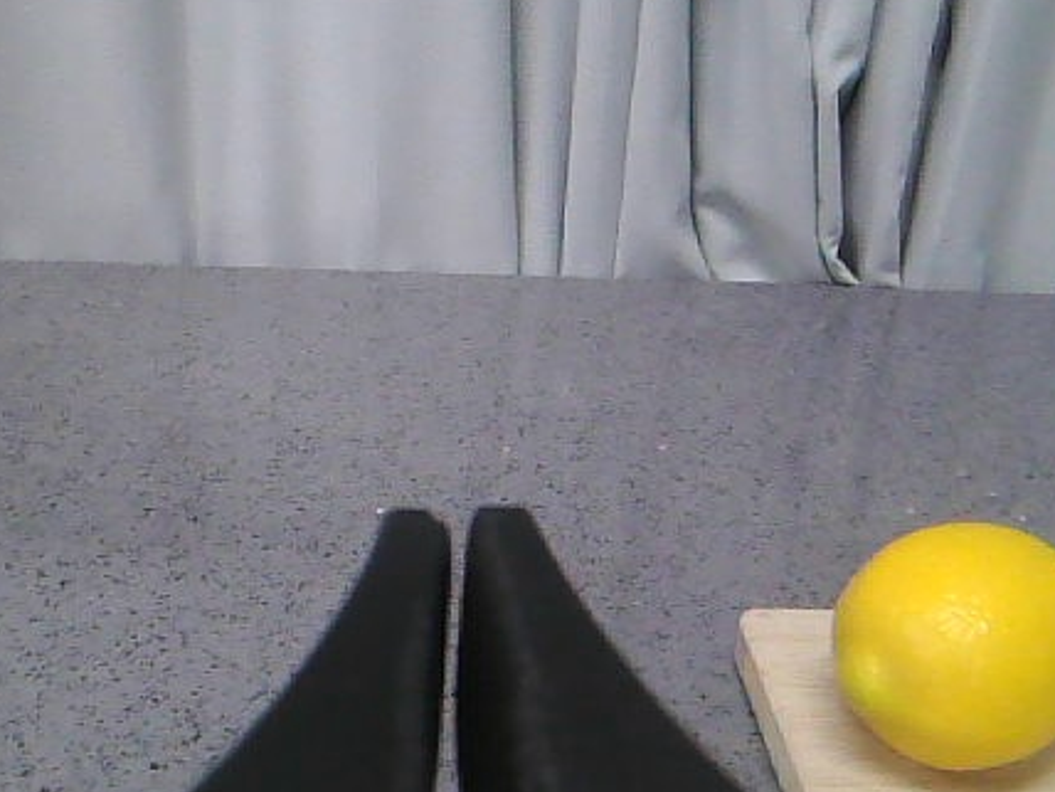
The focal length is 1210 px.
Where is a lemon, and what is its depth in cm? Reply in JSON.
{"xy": [969, 625], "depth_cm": 33.5}
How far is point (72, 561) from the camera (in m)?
0.462
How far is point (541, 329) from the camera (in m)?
0.669
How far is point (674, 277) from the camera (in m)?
0.740
